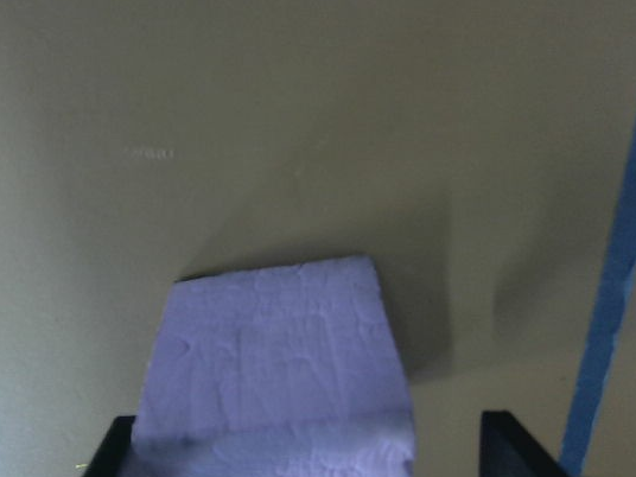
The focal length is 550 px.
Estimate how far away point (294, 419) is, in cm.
11.5
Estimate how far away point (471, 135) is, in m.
0.144
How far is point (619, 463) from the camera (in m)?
0.205
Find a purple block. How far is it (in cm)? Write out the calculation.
Location: (277, 407)
Opposite edges: (145, 386), (406, 382)
Size in pixels = sqrt((406 - 145)^2 + (386 - 382)^2) = 261 px
True size: about 6.0 cm
Distance = focal length * true size / size in pixels = 550 * 6.0 / 261 = 12.6 cm
